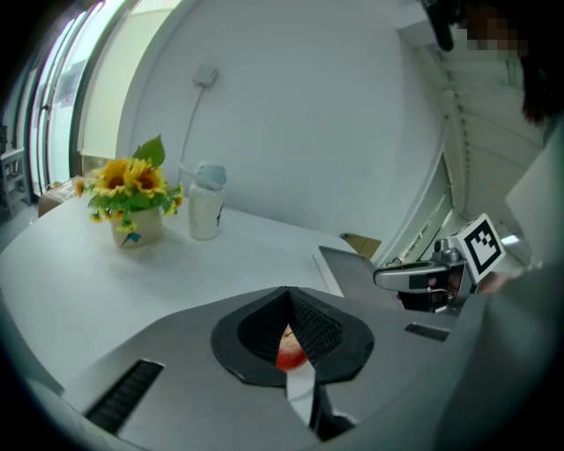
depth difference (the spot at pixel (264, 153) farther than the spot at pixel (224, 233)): 19 cm
